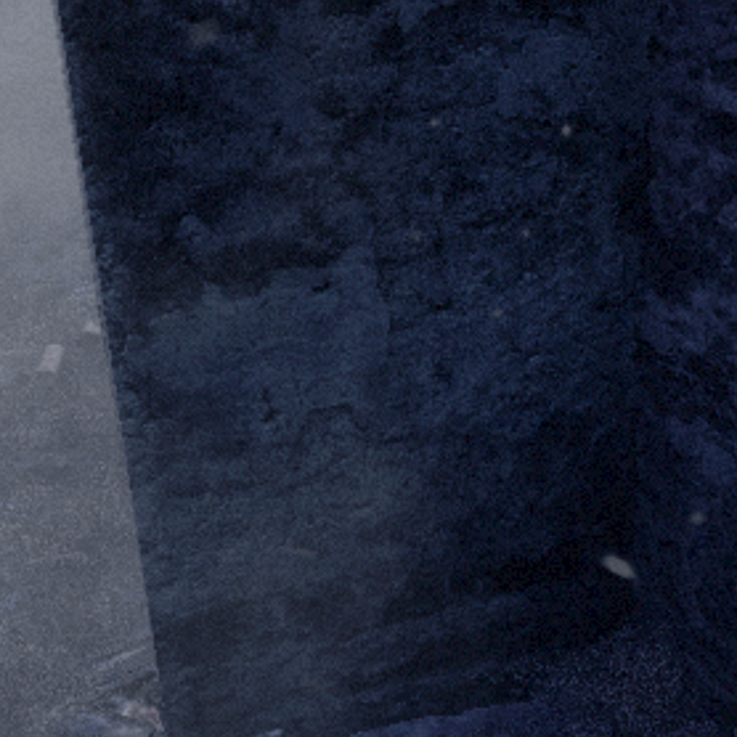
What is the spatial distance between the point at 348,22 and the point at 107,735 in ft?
11.6

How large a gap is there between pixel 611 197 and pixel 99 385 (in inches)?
206

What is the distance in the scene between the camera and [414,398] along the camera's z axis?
3977mm

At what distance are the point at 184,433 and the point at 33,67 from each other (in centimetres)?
2050

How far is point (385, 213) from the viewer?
3637mm

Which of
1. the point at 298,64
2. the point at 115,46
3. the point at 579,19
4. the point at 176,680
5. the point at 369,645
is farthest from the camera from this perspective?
the point at 369,645

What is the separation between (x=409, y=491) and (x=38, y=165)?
67.0 feet

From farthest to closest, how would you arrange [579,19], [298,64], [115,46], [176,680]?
[176,680] > [579,19] > [298,64] > [115,46]

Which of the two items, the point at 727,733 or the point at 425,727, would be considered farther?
the point at 425,727

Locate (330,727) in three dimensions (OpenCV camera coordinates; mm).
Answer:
(-235, 1806, 4430)

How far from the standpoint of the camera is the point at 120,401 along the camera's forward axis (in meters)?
3.49

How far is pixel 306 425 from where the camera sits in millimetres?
3831

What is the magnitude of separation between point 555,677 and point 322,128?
279cm

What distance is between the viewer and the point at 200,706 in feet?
13.5

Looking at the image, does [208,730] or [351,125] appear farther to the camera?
[208,730]

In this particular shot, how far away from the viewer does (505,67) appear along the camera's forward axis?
3.61 m

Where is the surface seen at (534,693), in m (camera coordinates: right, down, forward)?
(0.75, 1.56, 4.45)

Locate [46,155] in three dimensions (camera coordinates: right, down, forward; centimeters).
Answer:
(-869, -575, 2136)

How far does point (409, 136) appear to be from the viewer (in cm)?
356

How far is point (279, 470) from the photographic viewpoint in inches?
152

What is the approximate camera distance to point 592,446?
4.40 metres

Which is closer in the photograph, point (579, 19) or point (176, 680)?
point (579, 19)

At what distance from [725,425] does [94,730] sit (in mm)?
3256
